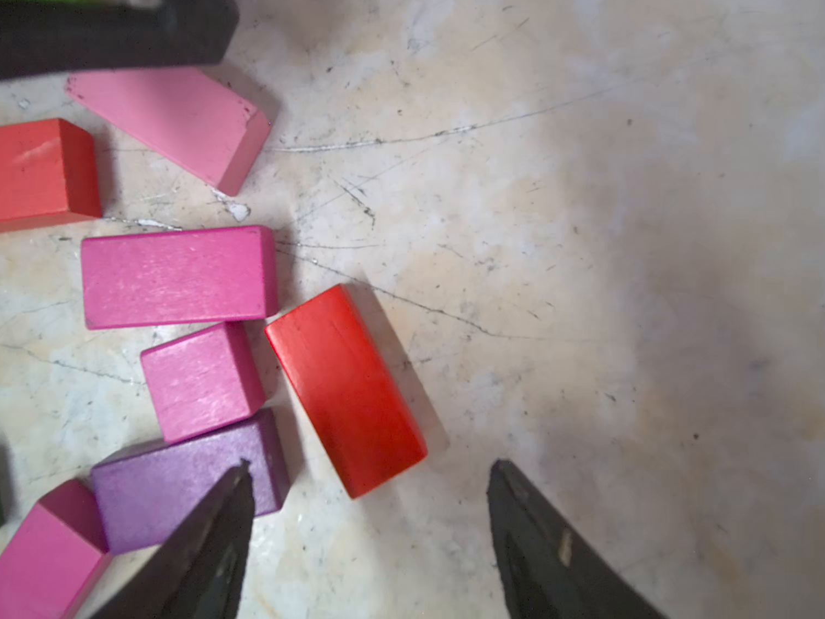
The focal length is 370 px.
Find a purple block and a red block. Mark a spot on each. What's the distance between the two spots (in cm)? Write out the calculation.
Purple block: at (177, 486), depth ≈ 12.2 cm
Red block: at (345, 387), depth ≈ 12.0 cm
Offset in the image plane ≈ 6.4 cm
Depth offset = 12.2 - 12.0 = 0.2 cm
Distance = √(offset in the image plane² + depth offset²) = √(6.4² + 0.2²) = 6.4 cm
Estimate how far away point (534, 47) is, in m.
0.135
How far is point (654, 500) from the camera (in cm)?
13.2
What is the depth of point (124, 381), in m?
0.137
